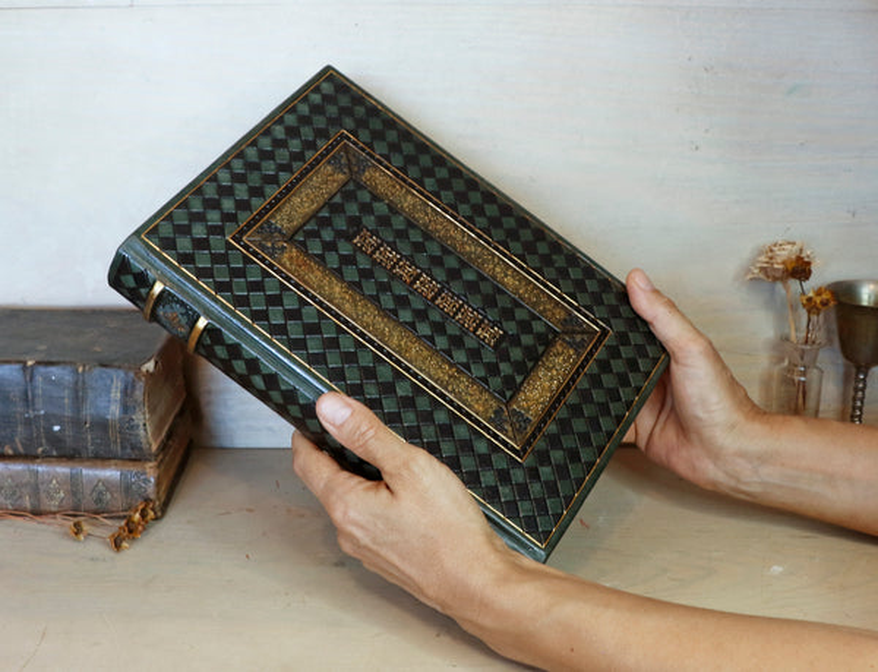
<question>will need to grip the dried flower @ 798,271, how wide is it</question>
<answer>Looks like 40 millimetres.</answer>
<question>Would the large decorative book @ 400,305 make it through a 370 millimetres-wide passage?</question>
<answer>yes</answer>
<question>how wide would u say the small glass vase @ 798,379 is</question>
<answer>About 29 millimetres across.</answer>
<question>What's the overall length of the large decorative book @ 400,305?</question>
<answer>My estimate is 260 millimetres.</answer>
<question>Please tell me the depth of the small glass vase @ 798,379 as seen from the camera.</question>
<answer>Looks like 820 millimetres.</answer>
